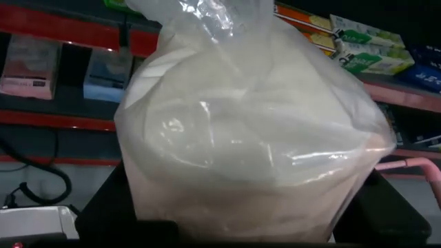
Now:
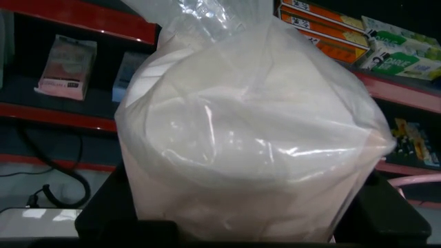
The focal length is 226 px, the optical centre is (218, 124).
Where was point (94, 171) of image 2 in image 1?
[73, 166]
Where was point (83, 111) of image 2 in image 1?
[54, 111]
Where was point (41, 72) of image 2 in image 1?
[2, 71]
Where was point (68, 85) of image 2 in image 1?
[34, 84]
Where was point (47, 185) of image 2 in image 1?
[25, 183]
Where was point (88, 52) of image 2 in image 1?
[53, 47]
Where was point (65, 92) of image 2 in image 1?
[31, 92]
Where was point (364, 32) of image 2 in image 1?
[331, 32]
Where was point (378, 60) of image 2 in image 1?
[344, 61]
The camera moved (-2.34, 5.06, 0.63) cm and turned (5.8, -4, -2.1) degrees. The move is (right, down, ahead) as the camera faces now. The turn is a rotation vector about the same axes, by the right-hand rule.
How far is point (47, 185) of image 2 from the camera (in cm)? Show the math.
Match in image 1: (25, 183)
Lens distortion: small
With the camera's turn undone = (25, 183) rotated by (-5.8, 4, 2.1) degrees = (43, 197)
Parallax in y = 197 - 185 = 12 px
Pixels from centre = 197 - 124 = 73 px
Depth = (focal length * move down - pixels from centre * move ahead) / parallax = (226 * 5.06 - 73 * 0.63) / 12 = (1143.56 - 45.99) / 12 = 1097.57 / 12 = 91.5 cm
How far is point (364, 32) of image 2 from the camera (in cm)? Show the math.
Match in image 1: (331, 32)
Lens distortion: small
With the camera's turn undone = (331, 32) rotated by (-5.8, 4, 2.1) degrees = (350, 59)
Parallax in y = 59 - 32 = 27 px
Pixels from centre = 59 - 124 = -65 px
Depth = (focal length * move down - pixels from centre * move ahead) / parallax = (226 * 5.06 - (-65) * 0.63) / 27 = (1143.56 - (-40.95)) / 27 = 1184.51 / 27 = 43.9 cm
